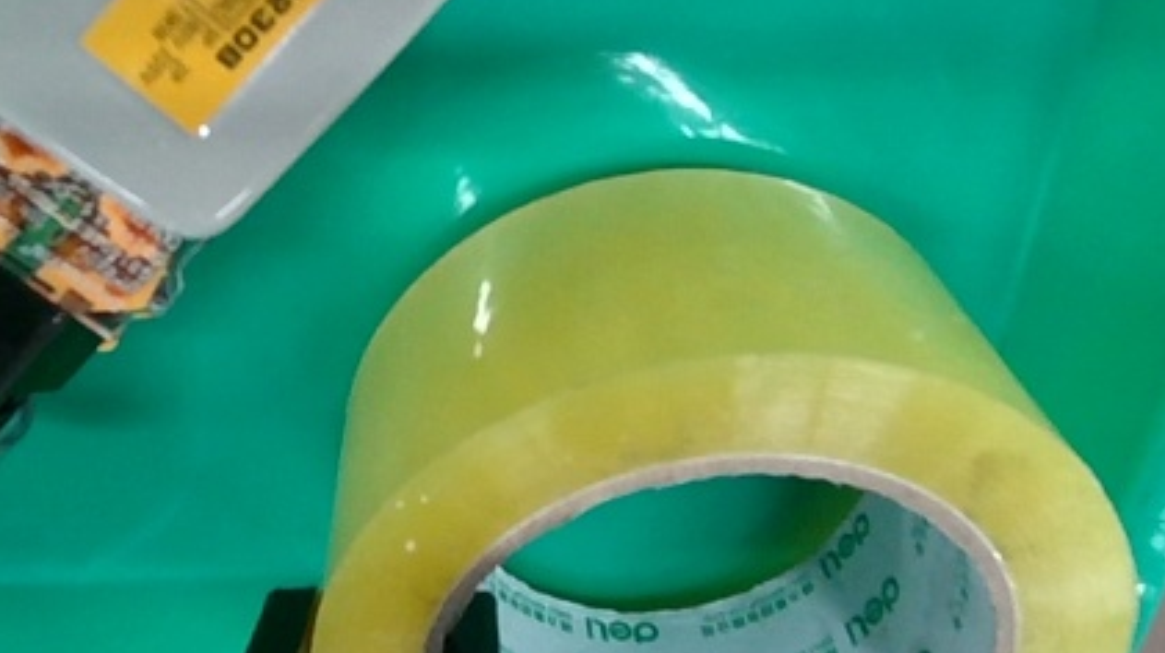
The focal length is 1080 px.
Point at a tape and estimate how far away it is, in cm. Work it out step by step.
Location: (695, 333)
Edges: (338, 503), (1113, 516)
Apparent span = √((1113 - 338)² + (516 - 503)²) = 775 px
Physical span ≈ 9.6 cm
Depth = focal length · physical span / apparent span = 1080 · 9.6 / 775 = 13.4 cm
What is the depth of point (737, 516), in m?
0.193
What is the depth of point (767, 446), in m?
0.124
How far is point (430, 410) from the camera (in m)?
0.135
